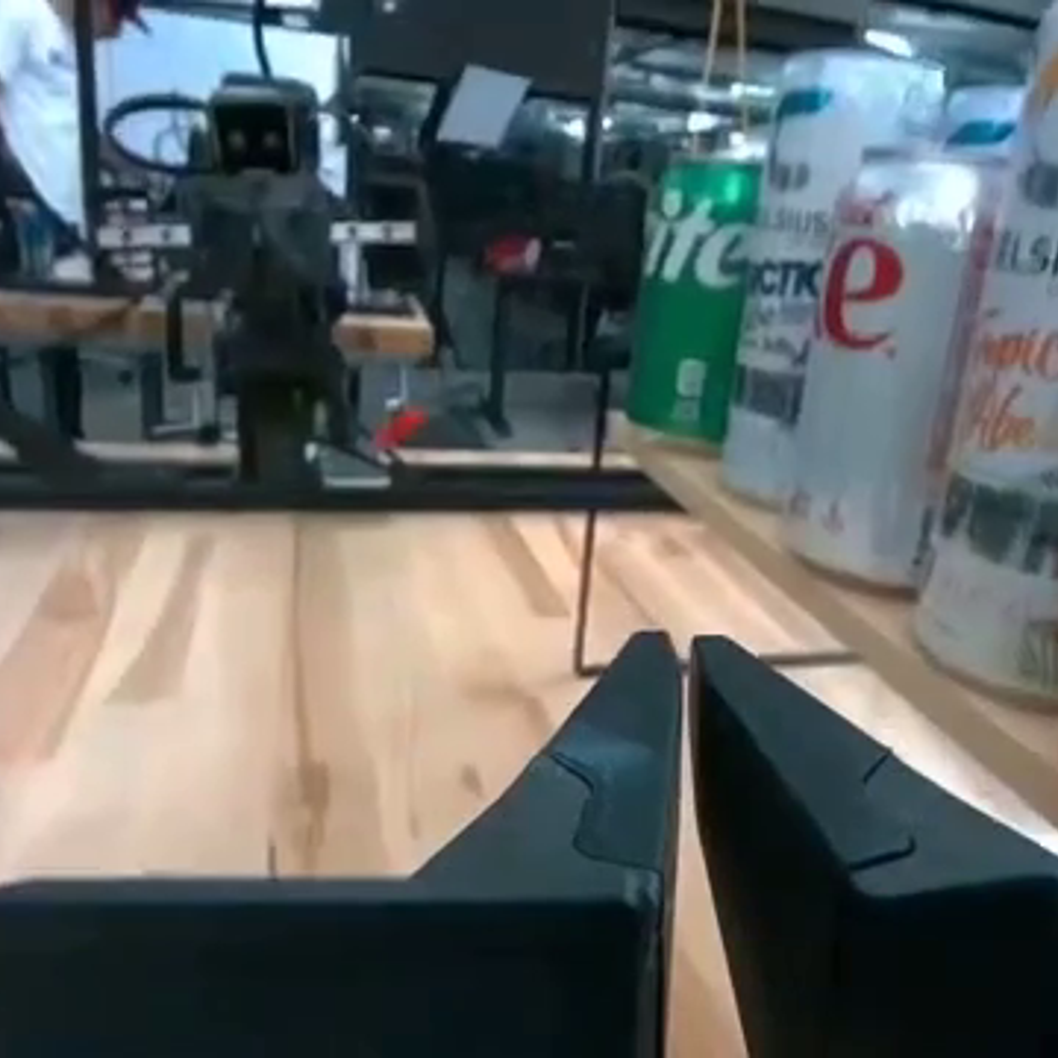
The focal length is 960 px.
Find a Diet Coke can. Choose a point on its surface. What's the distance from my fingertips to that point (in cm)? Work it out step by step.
Where the fingertips would meet: at (704, 683), depth ≈ 10.9 cm
Diet Coke can: at (900, 277), depth ≈ 24.8 cm
Ahead = object depth - fingertip depth = 24.8 - 10.9 = 13.9 cm
Right of the fingertips ≈ 6.4 cm
Down from the fingertips ≈ -8.1 cm
Distance = √(ahead² + right² + down²) = √(13.9² + 6.4² + (-8.1)²) = 17.3 cm
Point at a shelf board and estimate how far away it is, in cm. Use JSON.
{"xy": [1012, 736], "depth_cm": 20.8}
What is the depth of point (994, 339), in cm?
21.1
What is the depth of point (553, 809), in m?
0.07
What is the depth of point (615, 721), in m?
0.08
